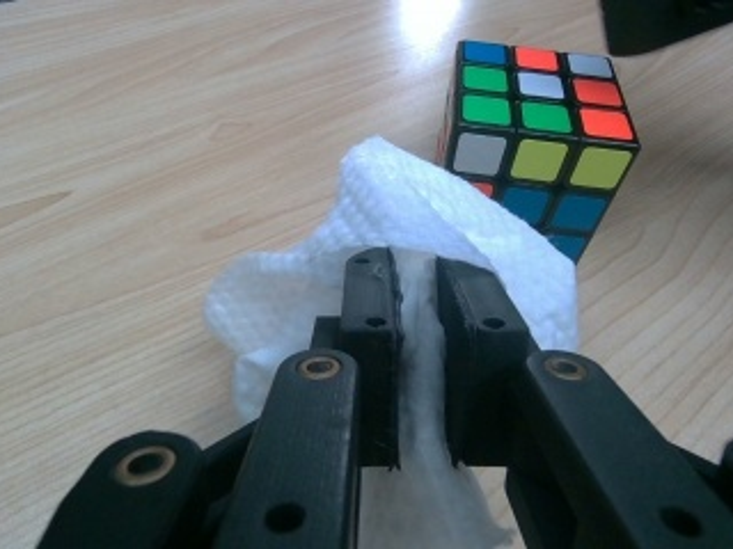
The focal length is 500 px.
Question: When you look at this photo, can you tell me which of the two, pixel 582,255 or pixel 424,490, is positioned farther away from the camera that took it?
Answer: That's pixel 582,255.

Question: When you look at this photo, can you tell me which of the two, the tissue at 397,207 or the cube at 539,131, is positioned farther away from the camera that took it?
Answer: The cube is farther.

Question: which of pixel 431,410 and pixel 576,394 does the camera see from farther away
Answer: Pixel 431,410.

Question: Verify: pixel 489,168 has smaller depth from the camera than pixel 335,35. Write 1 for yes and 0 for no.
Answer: 1

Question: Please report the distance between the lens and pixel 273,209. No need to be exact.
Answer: Roughly 201 mm.

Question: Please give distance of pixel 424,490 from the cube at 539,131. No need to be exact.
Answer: Roughly 110 mm in a straight line.

